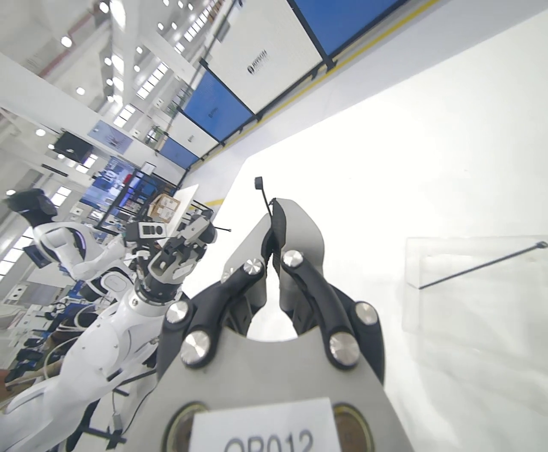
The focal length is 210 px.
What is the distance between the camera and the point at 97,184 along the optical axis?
390.7cm

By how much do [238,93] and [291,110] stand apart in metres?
1.017

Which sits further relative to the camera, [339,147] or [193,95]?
[193,95]

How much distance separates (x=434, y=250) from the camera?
222mm

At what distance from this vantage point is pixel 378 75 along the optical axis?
4.799 feet

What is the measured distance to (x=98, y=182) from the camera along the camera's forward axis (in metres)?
3.902

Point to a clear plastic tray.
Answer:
(471,299)

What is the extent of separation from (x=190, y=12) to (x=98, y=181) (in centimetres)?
423.0

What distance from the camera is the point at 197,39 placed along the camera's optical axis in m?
4.437

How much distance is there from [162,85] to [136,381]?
5.815 metres

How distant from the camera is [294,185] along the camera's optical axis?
480 mm

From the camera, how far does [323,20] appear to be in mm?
1773

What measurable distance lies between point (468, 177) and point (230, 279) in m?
0.301

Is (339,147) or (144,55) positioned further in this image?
(144,55)

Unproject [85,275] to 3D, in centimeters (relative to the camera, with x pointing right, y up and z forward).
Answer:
(-124.2, -39.3, 121.6)

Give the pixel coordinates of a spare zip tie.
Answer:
(479, 266)

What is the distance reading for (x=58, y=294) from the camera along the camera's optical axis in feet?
11.751

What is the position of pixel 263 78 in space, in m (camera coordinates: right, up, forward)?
(-0.183, 1.739, 2.460)

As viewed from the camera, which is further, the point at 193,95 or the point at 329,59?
the point at 193,95

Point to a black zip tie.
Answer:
(262, 193)
